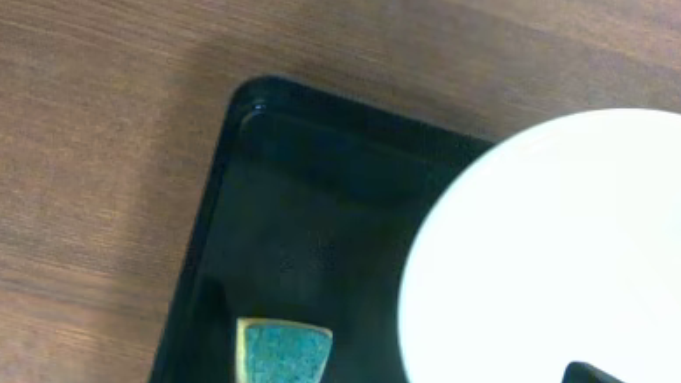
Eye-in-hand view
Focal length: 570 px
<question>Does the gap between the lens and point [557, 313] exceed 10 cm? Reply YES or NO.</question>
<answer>YES</answer>
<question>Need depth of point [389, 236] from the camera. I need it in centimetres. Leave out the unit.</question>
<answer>37.5</answer>
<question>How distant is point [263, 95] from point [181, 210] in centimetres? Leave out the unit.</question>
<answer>8.9</answer>
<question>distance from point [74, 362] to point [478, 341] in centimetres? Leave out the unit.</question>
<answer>22.7</answer>
